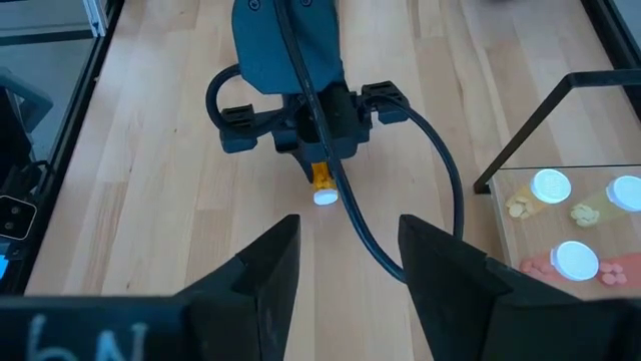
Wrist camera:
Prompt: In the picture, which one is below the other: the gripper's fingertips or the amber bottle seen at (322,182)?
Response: the gripper's fingertips

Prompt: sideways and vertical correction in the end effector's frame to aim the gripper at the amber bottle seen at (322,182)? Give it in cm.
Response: 0.7 cm to the left, 6.9 cm down

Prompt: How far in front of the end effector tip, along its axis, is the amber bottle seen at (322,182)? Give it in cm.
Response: around 22.9 cm

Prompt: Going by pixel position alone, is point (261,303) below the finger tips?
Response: yes

